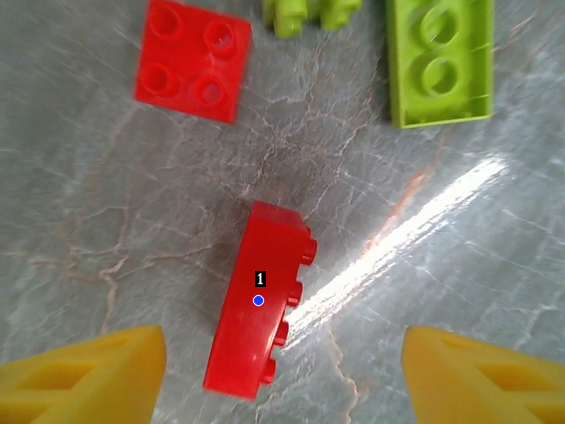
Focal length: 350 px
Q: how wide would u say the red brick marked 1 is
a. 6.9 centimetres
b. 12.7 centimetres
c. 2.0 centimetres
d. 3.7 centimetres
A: c
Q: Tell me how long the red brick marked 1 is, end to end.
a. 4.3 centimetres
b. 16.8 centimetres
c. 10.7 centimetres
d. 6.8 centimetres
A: d
